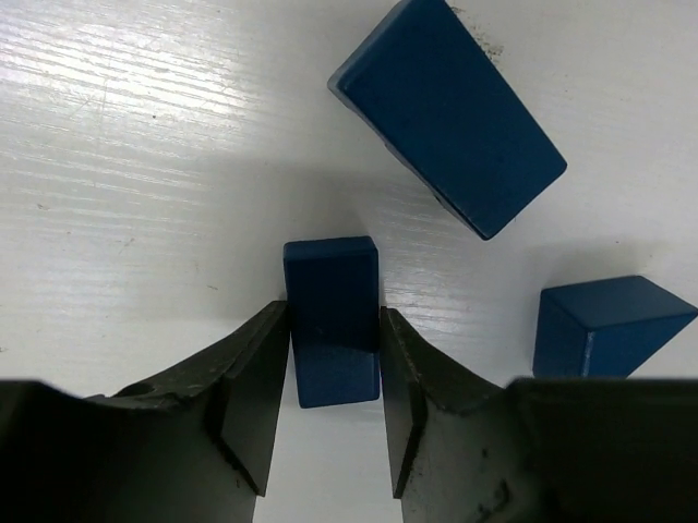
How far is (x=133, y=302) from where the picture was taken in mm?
143

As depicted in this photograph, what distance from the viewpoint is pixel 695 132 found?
0.144m

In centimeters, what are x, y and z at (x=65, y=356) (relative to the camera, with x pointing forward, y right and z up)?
(14.8, -9.9, -3.2)

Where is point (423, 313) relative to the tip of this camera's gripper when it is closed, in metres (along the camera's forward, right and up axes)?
(0.010, 0.034, -0.001)

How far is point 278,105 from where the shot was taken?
0.125 m

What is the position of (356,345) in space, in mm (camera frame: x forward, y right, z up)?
(146, 2, -27)

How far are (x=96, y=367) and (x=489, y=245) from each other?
0.480 ft

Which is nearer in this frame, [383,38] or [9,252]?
[383,38]

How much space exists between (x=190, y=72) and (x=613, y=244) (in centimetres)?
15.5

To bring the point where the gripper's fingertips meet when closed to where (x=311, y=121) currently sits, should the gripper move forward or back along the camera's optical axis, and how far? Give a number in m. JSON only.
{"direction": "back", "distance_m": 0.022}

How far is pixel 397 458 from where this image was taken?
0.095 meters

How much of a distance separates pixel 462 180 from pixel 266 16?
0.069 m

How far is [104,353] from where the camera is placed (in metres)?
0.149

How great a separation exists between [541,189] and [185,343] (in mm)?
126

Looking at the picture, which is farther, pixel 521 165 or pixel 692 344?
pixel 692 344

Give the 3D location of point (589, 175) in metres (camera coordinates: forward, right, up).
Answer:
(0.146, 0.083, 0.031)

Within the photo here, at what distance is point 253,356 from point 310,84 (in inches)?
3.10

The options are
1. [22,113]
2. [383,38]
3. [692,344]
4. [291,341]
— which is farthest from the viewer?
[692,344]

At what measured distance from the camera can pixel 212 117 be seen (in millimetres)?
124

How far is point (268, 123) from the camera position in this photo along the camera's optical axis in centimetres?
12.6

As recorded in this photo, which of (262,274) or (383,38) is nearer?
(383,38)

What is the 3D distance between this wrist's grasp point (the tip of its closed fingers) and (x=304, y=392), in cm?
3.0

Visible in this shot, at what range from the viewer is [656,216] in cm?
15.6

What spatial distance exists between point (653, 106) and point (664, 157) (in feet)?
0.063

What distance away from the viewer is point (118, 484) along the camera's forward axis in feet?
0.155

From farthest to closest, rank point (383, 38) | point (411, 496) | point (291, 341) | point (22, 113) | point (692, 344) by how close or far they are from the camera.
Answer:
point (692, 344), point (291, 341), point (22, 113), point (383, 38), point (411, 496)

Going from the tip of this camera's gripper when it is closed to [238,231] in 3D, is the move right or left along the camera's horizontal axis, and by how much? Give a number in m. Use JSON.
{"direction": "left", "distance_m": 0.030}
